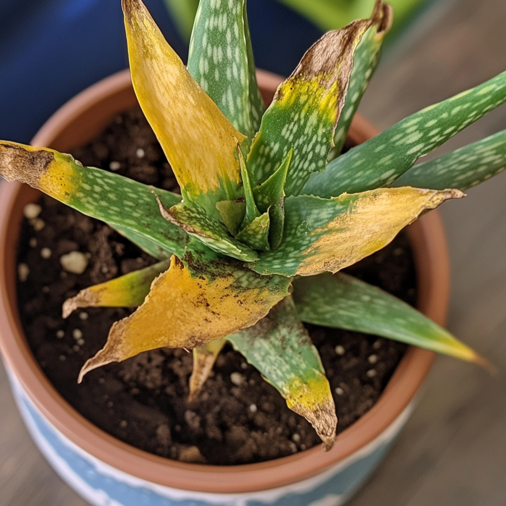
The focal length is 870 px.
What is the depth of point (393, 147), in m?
0.274
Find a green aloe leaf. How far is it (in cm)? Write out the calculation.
Pixel: (343, 228)
Opposite edges: (252, 266), (457, 189)
Span in the image = √((457 − 252)² + (266 − 189)²) = 219 px
Real span ≈ 6.2 cm
Distance from the camera = focal length × real span ÷ span in the image = 870 × 6.2 ÷ 219 = 24.6 cm
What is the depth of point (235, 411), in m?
0.356
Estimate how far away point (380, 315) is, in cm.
31.7
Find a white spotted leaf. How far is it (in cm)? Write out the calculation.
Pixel: (372, 315)
Opposite edges: (293, 286), (486, 363)
Span in the image = √((486 − 293)² + (363 − 286)²) = 208 px
Real span ≈ 7.6 cm
Distance from the camera = focal length × real span ÷ span in the image = 870 × 7.6 ÷ 208 = 31.8 cm
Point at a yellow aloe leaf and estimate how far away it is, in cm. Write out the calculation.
Pixel: (192, 306)
Opposite edges: (80, 371), (287, 277)
Span in the image = √((287 − 80)² + (371 − 277)²) = 227 px
Real span ≈ 6.7 cm
Distance from the camera = focal length × real span ÷ span in the image = 870 × 6.7 ÷ 227 = 25.7 cm
